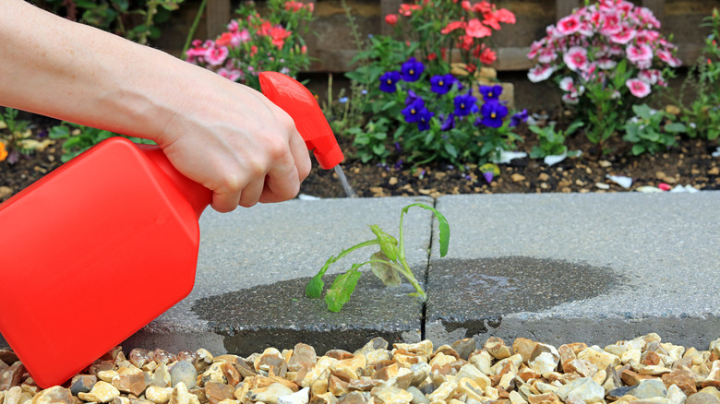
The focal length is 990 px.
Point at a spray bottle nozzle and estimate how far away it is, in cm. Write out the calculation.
Position in the image: (303, 115)
Endpoints: (270, 72), (339, 162)
Size in pixels = √((339 − 270)² + (162 − 72)²) = 113 px
Real size ≈ 8.5 cm
Distance = focal length × real size / size in pixels = 990 × 8.5 / 113 = 74.5 cm
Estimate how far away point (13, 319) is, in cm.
67.2
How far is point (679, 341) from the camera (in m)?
0.75
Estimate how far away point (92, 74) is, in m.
0.65
